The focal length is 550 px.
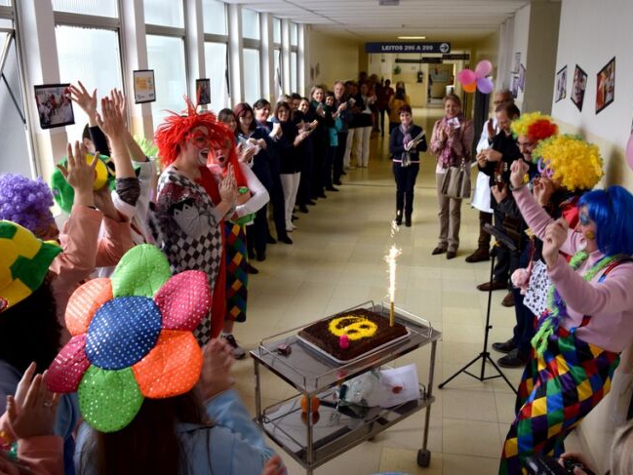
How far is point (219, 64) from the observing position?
823 centimetres

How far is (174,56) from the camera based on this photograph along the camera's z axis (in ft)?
22.0

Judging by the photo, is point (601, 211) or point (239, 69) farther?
point (239, 69)

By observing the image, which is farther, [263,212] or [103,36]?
[263,212]

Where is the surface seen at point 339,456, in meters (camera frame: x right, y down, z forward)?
(0.13, 1.20, 2.99)

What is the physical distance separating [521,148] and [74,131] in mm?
3623

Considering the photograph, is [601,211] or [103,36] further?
[103,36]

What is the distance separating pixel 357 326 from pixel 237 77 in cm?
663

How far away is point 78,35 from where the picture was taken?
4.67 meters

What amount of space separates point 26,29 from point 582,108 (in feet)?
12.8

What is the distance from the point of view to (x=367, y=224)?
24.3 ft

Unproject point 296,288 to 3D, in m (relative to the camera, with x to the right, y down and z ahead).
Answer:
(-0.20, 0.49, 5.28)

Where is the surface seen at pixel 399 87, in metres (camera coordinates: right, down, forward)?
(1.99, -3.61, 13.08)

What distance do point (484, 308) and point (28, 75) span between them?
403 cm

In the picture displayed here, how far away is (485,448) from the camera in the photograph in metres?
3.02

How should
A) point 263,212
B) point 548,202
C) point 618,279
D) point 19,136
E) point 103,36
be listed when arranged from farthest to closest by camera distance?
point 263,212, point 103,36, point 19,136, point 548,202, point 618,279

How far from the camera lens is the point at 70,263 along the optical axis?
207cm

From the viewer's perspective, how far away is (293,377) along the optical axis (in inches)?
94.9

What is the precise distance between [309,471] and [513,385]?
5.86 ft

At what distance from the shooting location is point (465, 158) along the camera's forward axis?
5939 mm

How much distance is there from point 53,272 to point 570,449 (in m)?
2.86

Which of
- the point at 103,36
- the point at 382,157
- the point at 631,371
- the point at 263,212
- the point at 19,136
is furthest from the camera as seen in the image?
the point at 382,157

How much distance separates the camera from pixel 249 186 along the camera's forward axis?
4064mm
